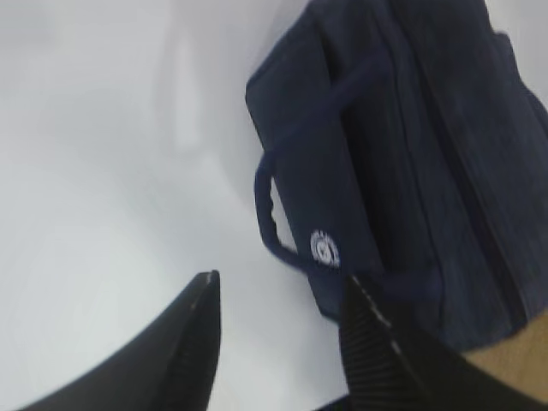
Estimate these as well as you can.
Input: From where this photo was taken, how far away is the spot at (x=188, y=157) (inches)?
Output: about 15.9 in
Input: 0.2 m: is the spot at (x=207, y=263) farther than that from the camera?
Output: yes
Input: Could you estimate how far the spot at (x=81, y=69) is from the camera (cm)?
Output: about 38.8 cm
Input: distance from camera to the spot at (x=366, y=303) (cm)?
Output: about 9.6 cm
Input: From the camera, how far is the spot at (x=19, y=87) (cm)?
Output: about 37.7 cm
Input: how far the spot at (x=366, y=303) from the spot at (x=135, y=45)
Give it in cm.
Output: about 37.5 cm
